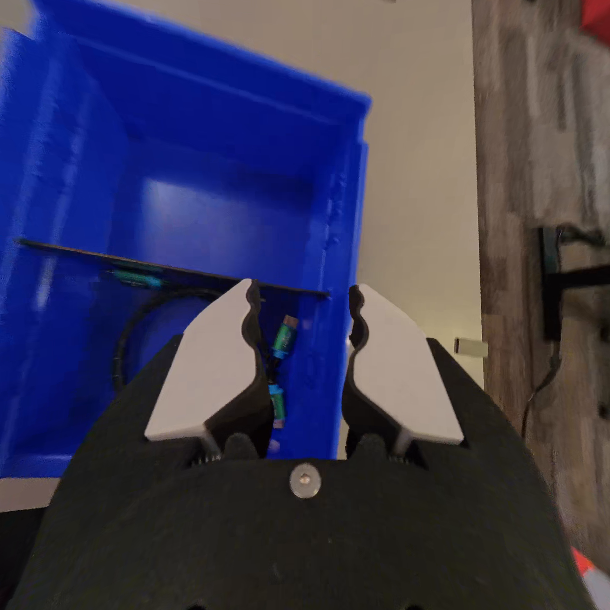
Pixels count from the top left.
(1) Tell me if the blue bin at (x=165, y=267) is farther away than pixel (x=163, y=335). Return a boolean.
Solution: False
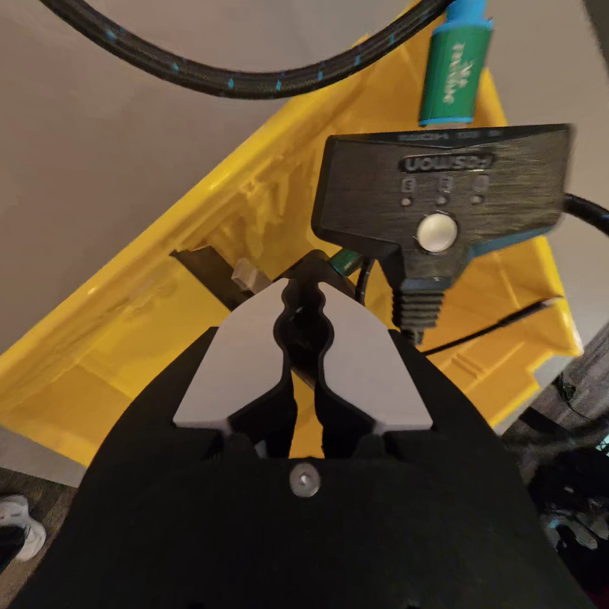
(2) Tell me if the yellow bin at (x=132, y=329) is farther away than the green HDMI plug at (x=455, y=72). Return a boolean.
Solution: True
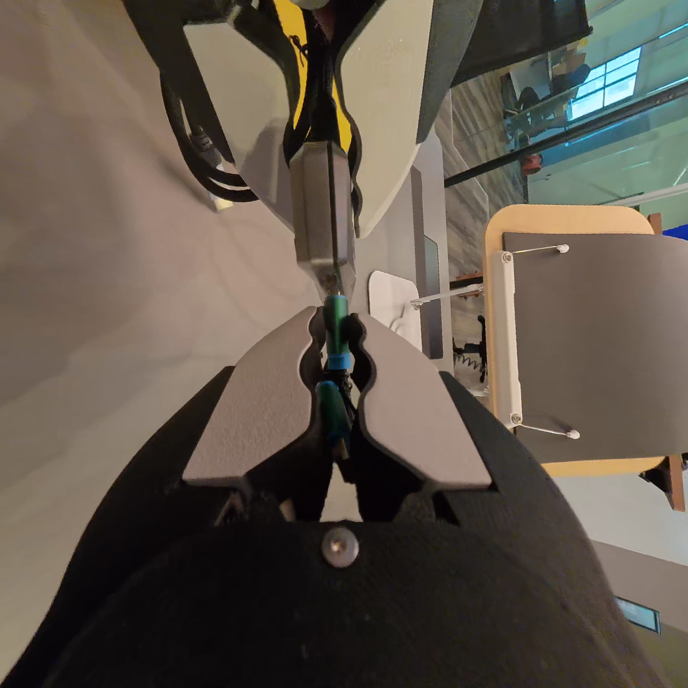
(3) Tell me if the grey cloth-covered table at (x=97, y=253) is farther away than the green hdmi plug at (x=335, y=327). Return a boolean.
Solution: True
